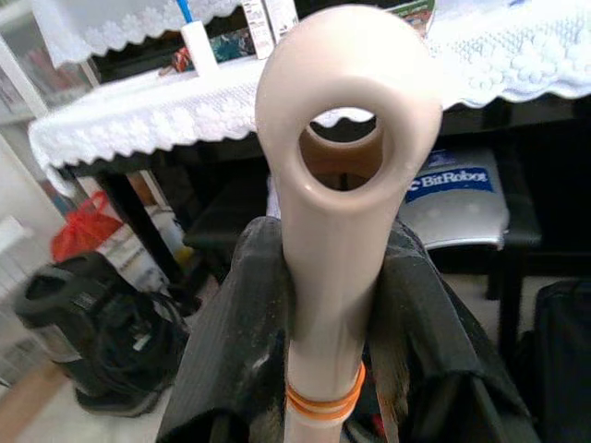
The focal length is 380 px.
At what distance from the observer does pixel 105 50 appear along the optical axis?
41.00 inches

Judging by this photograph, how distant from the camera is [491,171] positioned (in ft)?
2.285

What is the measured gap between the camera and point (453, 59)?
537 mm

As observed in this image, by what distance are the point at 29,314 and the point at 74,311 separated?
12.2 cm

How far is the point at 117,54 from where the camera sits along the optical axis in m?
1.057

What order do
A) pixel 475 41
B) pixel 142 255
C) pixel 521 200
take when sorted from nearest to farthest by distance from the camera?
1. pixel 475 41
2. pixel 521 200
3. pixel 142 255

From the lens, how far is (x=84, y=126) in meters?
0.857

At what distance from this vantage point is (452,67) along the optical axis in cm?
54.2

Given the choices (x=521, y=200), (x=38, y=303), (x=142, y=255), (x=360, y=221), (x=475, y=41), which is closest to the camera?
(x=360, y=221)

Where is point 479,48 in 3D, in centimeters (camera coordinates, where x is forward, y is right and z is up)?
(52.0, 24.9, 23.7)

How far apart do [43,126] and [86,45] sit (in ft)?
1.010

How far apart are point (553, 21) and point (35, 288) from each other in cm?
124.0

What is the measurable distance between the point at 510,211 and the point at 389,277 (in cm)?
67.0

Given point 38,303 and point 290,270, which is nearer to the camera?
point 290,270

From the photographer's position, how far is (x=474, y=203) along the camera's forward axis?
2.096ft

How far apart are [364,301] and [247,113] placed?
25.68 inches

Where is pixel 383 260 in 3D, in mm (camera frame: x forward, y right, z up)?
(77, 17, -9)

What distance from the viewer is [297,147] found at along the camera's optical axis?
2.40 inches

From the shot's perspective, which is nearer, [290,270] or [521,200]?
[290,270]

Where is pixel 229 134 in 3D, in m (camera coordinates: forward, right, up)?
(0.722, -0.137, 0.163)

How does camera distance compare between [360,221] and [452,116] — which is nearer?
[360,221]

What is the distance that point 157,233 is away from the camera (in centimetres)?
122.7

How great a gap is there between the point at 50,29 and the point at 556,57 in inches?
46.80
